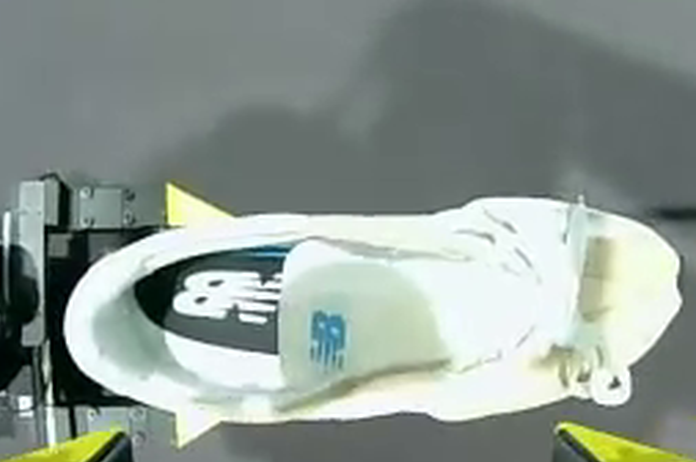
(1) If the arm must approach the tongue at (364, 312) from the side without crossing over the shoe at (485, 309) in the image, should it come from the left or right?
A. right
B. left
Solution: B.
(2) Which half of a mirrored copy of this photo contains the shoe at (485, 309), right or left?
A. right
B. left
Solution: B.
